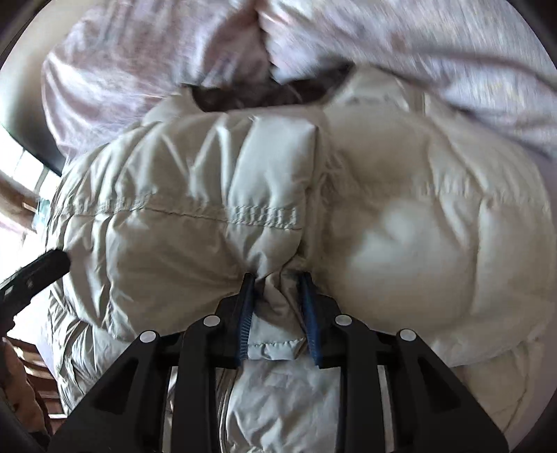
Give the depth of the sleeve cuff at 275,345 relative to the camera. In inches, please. Around 3.6 in.
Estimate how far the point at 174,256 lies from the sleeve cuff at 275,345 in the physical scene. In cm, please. Looks like 7.1 cm.
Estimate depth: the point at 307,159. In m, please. I'd estimate 0.099 m.
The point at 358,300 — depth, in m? It's roughly 0.101 m from the lens.
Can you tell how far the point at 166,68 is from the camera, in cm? Roughly 19.7 cm from the viewpoint.
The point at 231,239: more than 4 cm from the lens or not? Yes
